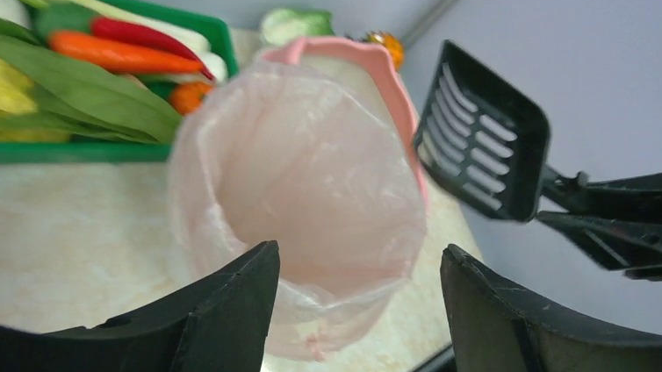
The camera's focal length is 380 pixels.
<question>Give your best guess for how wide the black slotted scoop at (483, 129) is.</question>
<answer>10.5 cm.</answer>
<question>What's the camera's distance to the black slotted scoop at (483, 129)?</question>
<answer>27.7 cm.</answer>
